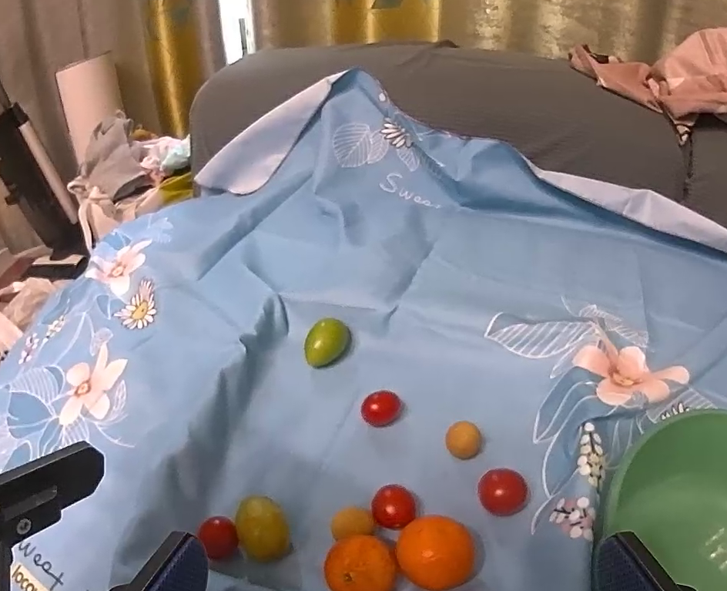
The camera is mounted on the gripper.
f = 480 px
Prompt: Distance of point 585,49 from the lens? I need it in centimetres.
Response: The camera is 60.5 cm from point 585,49.

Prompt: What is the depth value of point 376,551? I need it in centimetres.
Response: 23.3 cm.

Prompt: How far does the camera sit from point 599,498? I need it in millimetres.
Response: 243 mm, roughly.

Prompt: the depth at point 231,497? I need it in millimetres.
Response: It's roughly 299 mm from the lens.

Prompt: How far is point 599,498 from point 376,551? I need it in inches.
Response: Estimated: 5.5 in.

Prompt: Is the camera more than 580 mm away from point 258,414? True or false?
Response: false

